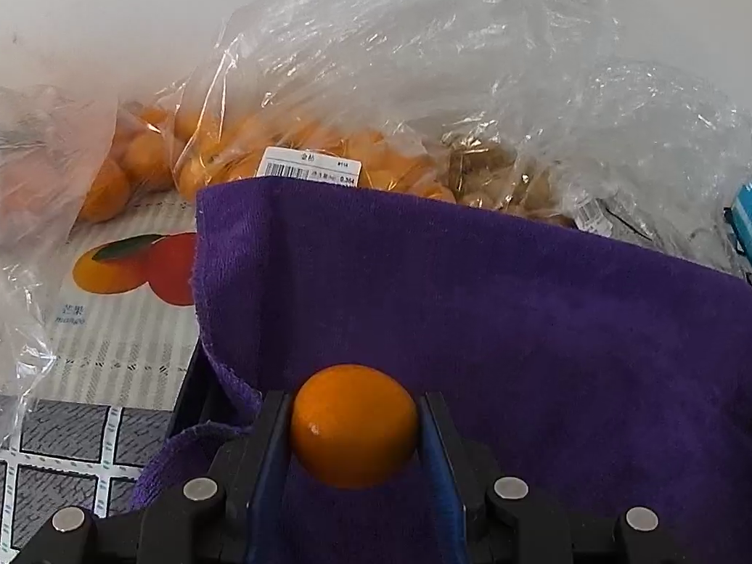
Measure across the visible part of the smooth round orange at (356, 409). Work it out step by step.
True span ≈ 3.2 cm
Opposite edges: (349, 489), (360, 365)
Span in the image = √((360 - 349)² + (489 - 365)²) = 124 px
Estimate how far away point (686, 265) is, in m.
0.223
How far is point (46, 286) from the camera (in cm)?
19.6
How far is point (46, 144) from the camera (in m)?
0.190
